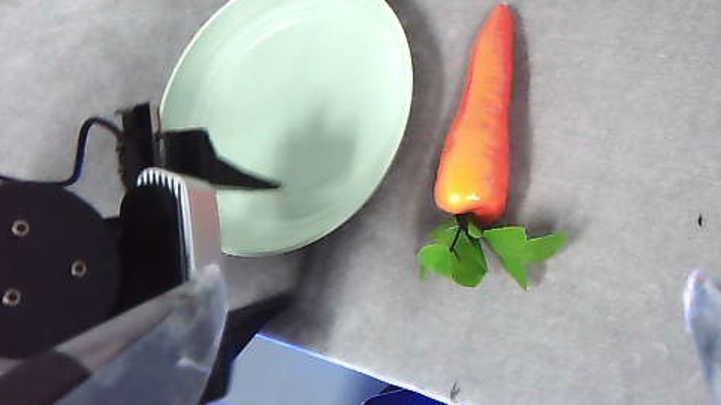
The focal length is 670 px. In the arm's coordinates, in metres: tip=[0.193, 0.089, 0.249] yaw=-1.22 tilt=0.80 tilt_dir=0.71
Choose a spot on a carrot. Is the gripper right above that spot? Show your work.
Carrot: at (473, 163)
Where the gripper would land: (616, 372)
Error right in the image: about -0.064 m
Error up in the image: about 0.108 m
Image right, in the arm's axes = (cos(yaw), sin(yaw)) = (cos(-1.22), sin(-1.22)) = (0.344, -0.939)
Image up, in the arm's axes = (-sin(yaw), cos(yaw)) = (0.939, 0.344)
Move = error right * image right + error up * image up = -0.064 * (0.344, -0.939) + 0.108 * (0.939, 0.344) = (0.079, 0.097) m
Goal = tip + move = (0.193, 0.089) + (0.079, 0.097) = (0.272, 0.186) m
Length of the move = sqrt(0.079^2 + 0.097^2) = 0.125 m
Lined up (within 0.02 m)? 0.125 >= 0.02, so no
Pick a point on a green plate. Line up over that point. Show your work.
Green plate: at (293, 76)
Where the gripper would land: (616, 372)
Error right in the image: about -0.210 m
Error up in the image: about 0.204 m
Image right, in the arm's axes = (cos(yaw), sin(yaw)) = (cos(-1.22), sin(-1.22)) = (0.344, -0.939)
Image up, in the arm's axes = (-sin(yaw), cos(yaw)) = (0.939, 0.344)
Move = error right * image right + error up * image up = -0.210 * (0.344, -0.939) + 0.204 * (0.939, 0.344) = (0.119, 0.267) m
Goal = tip + move = (0.193, 0.089) + (0.119, 0.267) = (0.312, 0.356) m
Length of the move = sqrt(0.119^2 + 0.267^2) = 0.292 m
Lined up to begin with (within 0.02 m)? 0.292 >= 0.02, so no
